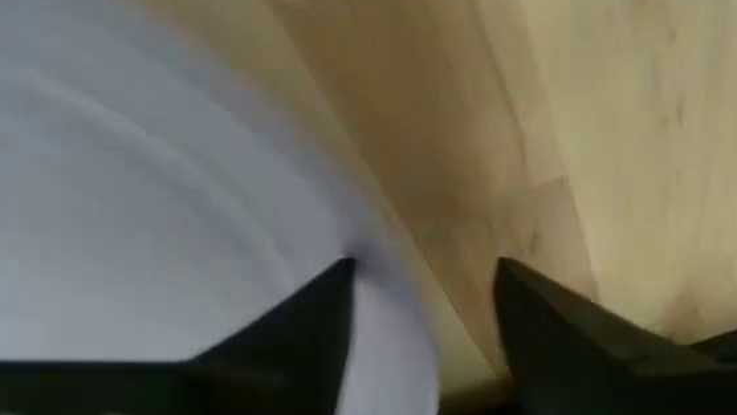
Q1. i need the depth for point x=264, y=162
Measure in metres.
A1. about 0.104 m

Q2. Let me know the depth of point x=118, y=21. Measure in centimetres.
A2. about 8.3 cm

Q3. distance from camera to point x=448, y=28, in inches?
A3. about 3.5 in

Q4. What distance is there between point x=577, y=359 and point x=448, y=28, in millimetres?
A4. about 67 mm

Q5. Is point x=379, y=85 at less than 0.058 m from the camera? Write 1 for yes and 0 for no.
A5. 0

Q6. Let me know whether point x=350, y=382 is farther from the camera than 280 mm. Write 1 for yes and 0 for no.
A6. 0

